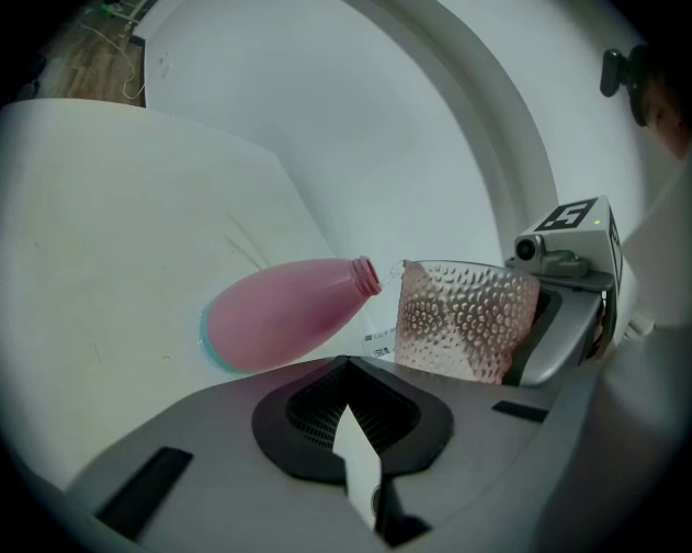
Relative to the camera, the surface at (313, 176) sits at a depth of 473 millimetres.
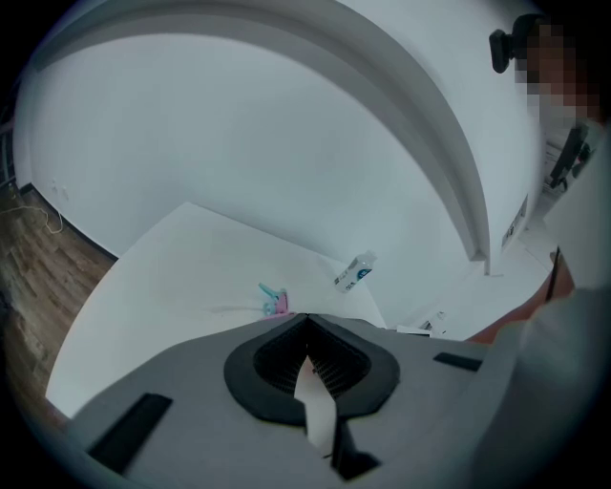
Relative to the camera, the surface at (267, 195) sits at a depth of 492 millimetres.
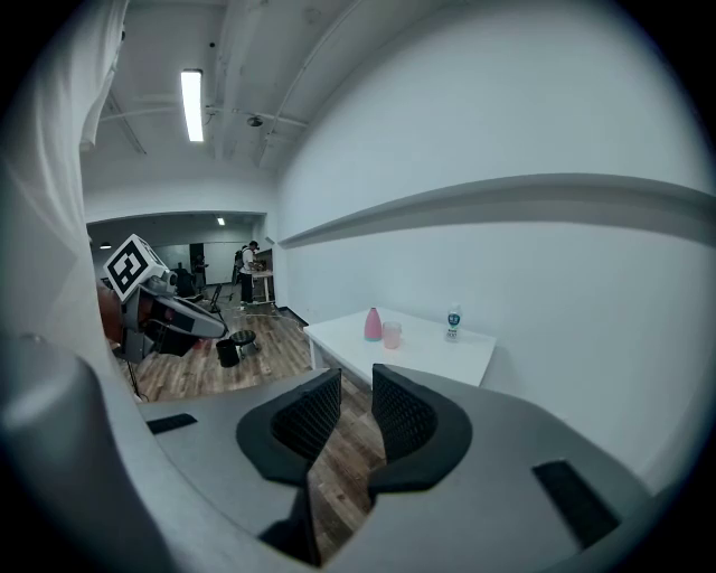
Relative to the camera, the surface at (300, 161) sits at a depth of 2140 millimetres.
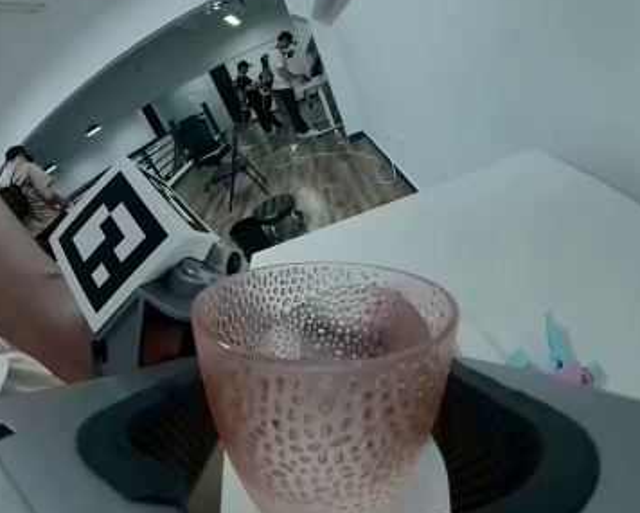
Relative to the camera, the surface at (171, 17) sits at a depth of 2126 millimetres.
